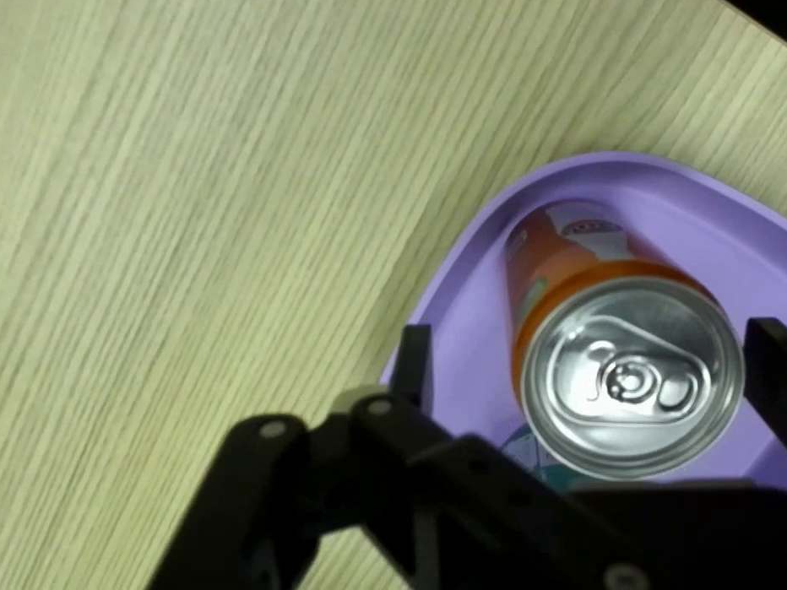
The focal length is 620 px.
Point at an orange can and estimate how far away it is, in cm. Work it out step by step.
Position in the image: (626, 352)
Endpoints: (512, 344), (734, 332)
Size in the image = sqrt((734 - 512)**2 + (344 - 332)**2) = 222 px
True size ~ 5.2 cm
Distance from the camera = focal length * true size / size in the image = 620 * 5.2 / 222 = 14.5 cm
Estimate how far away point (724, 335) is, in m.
0.15
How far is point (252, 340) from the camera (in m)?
0.26
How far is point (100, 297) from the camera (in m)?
0.26
